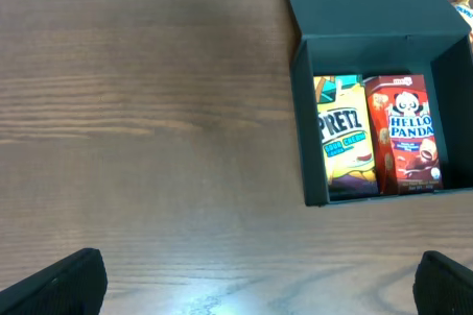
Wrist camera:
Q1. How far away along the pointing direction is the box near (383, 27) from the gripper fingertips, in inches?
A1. Still 13 in.

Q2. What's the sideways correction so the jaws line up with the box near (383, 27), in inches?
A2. That's 6 in right.

